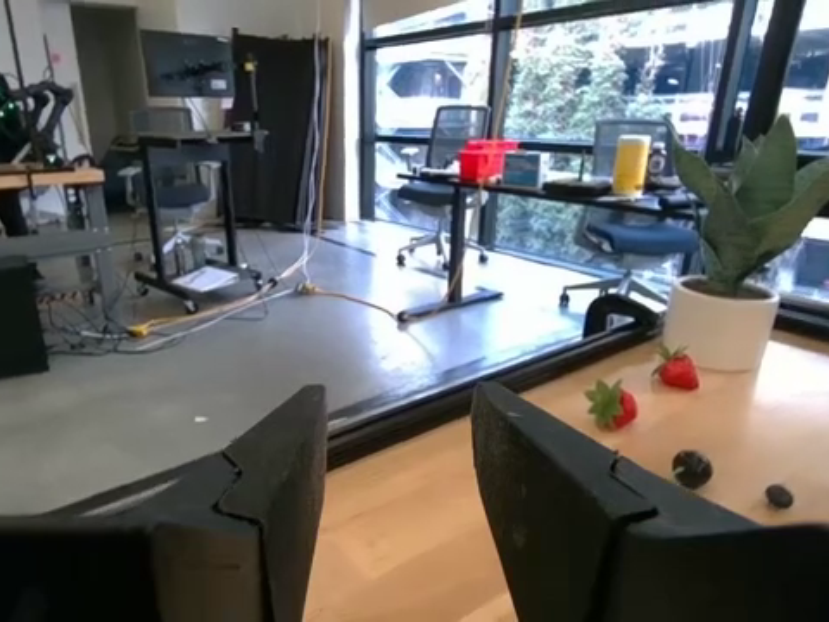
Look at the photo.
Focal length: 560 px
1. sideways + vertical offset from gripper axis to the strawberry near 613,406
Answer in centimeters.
The alignment correction needed for the strawberry near 613,406 in the gripper's frame is 20.1 centimeters right and 16.8 centimeters down.
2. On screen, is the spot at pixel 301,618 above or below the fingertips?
In the photo, the spot at pixel 301,618 is below the fingertips.
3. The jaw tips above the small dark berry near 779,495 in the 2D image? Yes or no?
Yes.
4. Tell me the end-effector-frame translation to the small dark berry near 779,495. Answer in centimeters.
It's 27.3 centimeters right, 18.2 centimeters down and 21.0 centimeters forward in the gripper's frame.
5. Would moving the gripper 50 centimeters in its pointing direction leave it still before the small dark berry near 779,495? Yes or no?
No.
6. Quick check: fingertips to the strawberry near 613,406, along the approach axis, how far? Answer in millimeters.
Roughly 304 millimeters ahead of the tips.
